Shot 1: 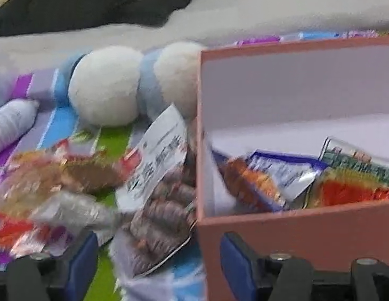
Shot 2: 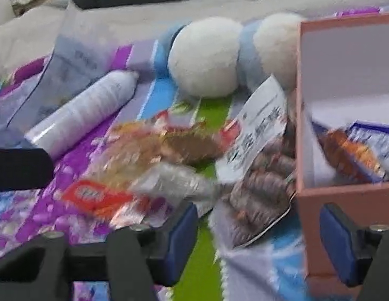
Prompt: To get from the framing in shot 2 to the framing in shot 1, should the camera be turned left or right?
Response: right

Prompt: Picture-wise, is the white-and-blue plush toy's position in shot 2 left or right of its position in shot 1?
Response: right

